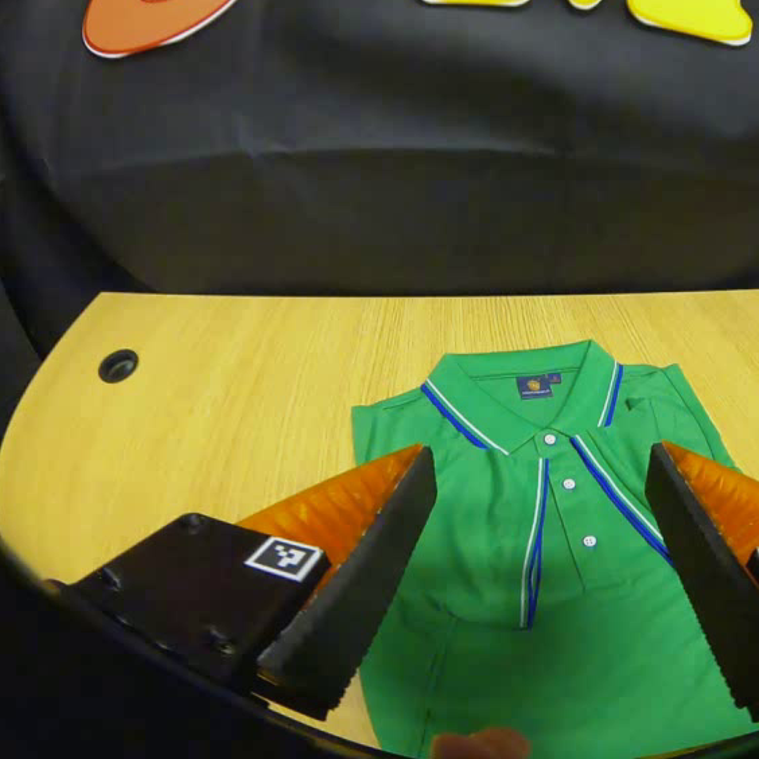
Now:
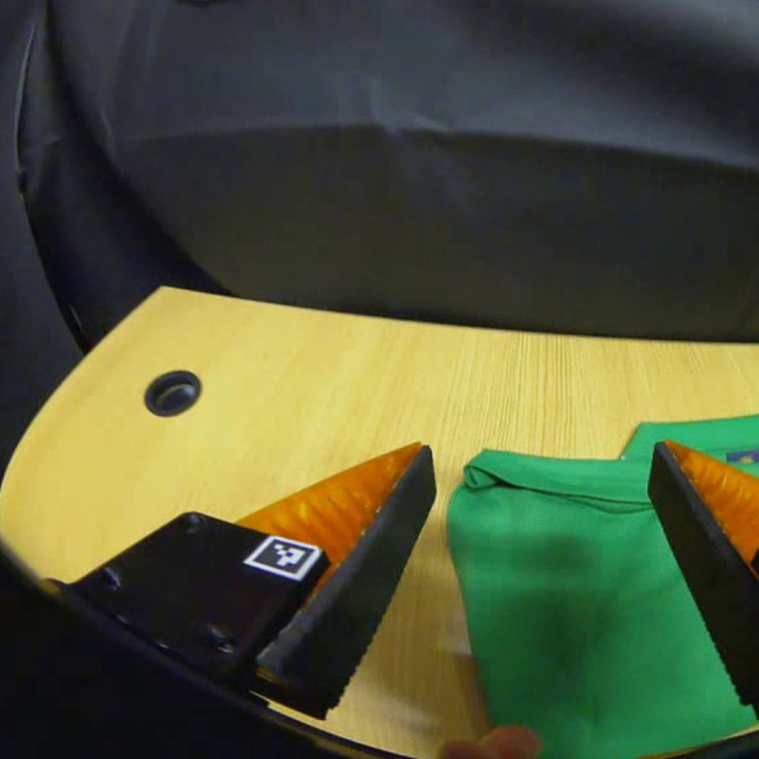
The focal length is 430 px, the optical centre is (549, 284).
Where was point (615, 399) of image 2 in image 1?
[433, 340]
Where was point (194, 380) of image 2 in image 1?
[131, 365]
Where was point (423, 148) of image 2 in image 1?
[276, 166]
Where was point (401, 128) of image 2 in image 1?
[261, 152]
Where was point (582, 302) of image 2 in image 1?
[407, 270]
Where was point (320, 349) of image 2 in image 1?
[221, 323]
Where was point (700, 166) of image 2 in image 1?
[478, 155]
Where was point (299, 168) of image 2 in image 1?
[195, 188]
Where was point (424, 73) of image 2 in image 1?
[273, 110]
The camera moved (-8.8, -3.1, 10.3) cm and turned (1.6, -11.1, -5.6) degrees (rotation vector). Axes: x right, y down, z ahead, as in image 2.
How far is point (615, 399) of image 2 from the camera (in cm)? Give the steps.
In image 1: (433, 340)
Lens distortion: too large to triangulate
Depth by eye ≈ 30.5 cm
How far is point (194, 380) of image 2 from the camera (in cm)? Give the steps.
In image 1: (131, 365)
Lens distortion: too large to triangulate
Depth by eye ≈ 23.9 cm
